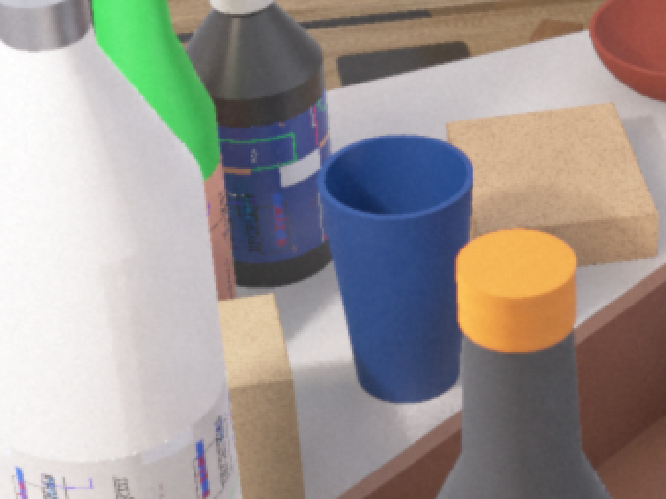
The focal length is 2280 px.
- Straight-line distance, the spot at (x=272, y=219) to the spot at (x=224, y=419), in millimeters? Return JSON.
- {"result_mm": 295}
- What's the depth of the spot at (x=523, y=152) in this frame, in millimeters? Return JSON.
- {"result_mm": 1133}
- The spot at (x=132, y=150) is how far from the camera, in millimeters? Return JSON.
- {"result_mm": 720}
- How far away from the viewer does the spot at (x=580, y=252) sit, in millimeters? Return JSON.
- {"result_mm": 1091}
- depth check: the spot at (x=272, y=219) vs the spot at (x=224, y=419), which is farther
Return JSON.
- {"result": "spot at (x=272, y=219)"}
- Is the spot at (x=187, y=226) further away from the camera than the spot at (x=262, y=303)? Return JSON.
- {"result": false}
- Please estimate how far the spot at (x=523, y=152) lies from the spot at (x=187, y=226). Use millimeters. Return JSON.
- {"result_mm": 425}
- Not the pixel distance, the real one: how far is the spot at (x=132, y=150) from the spot at (x=262, y=303), in millimeters? Return JSON.
- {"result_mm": 251}
